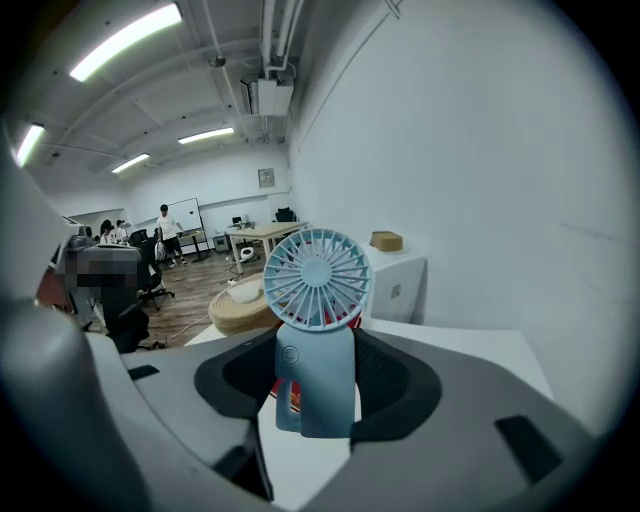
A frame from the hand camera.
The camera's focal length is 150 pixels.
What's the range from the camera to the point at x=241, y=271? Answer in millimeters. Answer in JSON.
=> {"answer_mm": 2657}
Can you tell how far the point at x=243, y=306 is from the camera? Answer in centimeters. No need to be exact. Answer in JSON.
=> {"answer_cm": 31}
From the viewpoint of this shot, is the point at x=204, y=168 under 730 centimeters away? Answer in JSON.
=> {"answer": true}
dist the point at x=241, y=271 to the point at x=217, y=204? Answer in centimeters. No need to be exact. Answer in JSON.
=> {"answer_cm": 277}
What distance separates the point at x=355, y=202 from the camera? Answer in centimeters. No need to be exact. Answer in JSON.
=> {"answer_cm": 110}
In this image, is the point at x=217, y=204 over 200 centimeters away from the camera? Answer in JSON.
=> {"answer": true}
